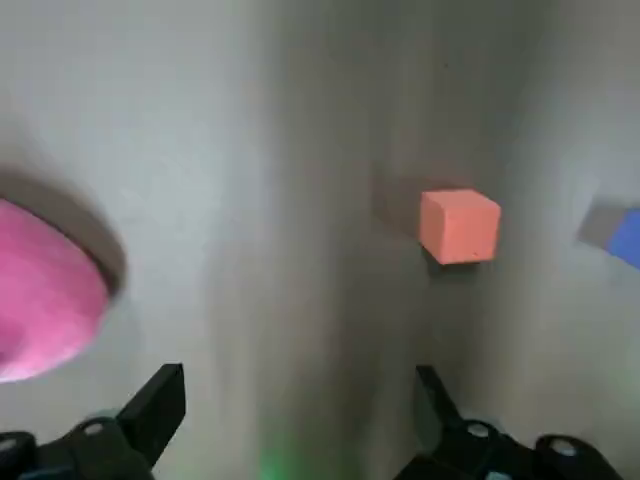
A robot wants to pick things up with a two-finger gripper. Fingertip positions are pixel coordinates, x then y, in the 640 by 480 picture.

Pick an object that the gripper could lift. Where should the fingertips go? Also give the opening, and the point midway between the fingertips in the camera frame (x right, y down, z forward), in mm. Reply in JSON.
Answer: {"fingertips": [[426, 259], [457, 187]], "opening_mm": 87, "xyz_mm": [131, -23, 426]}

